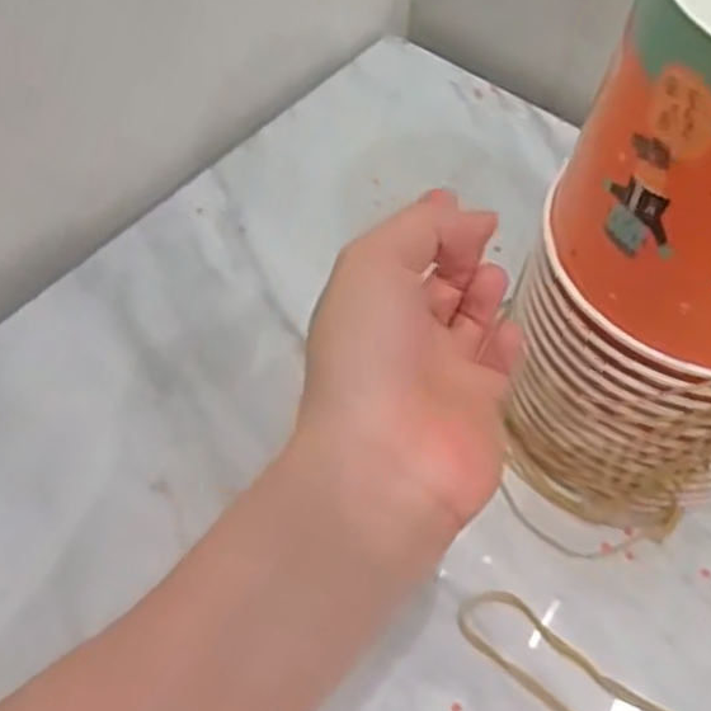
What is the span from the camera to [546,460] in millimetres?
495

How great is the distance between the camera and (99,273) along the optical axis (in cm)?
58.1

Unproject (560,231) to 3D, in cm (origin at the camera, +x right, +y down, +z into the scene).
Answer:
(9.5, -5.7, 43.7)

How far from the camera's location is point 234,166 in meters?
0.635

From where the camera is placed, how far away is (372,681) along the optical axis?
43.8 cm

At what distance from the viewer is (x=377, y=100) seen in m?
0.685

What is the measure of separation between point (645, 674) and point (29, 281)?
424 mm

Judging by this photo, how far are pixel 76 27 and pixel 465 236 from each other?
306mm

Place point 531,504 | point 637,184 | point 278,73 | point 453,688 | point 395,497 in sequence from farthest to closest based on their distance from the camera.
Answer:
point 278,73, point 531,504, point 453,688, point 637,184, point 395,497

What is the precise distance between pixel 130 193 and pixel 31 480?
21.9cm

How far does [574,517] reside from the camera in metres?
0.492

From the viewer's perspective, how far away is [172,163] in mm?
658

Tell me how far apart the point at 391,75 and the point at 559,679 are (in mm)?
450

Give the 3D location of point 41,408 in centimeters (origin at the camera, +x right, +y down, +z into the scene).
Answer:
(-16.6, 2.9, 52.3)

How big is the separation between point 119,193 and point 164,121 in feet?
0.178

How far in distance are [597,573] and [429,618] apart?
9.1 centimetres

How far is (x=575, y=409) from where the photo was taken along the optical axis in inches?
18.06

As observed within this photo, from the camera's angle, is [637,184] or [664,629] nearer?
[637,184]

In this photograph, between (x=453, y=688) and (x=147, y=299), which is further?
(x=147, y=299)

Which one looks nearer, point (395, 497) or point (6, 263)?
point (395, 497)

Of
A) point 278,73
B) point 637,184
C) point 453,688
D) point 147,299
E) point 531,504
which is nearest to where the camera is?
point 637,184

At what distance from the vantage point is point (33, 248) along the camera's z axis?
1.948 feet

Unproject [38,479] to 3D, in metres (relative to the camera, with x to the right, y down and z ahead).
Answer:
(-0.161, 0.064, 0.502)
